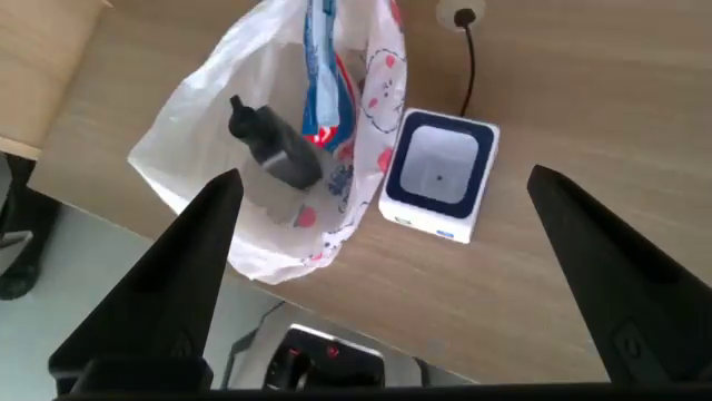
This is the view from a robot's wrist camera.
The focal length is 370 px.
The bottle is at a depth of 35.2 centimetres.
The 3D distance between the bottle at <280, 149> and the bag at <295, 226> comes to 11.0 centimetres.
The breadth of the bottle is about 5.0 centimetres.
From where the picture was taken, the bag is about 42.8 centimetres away.
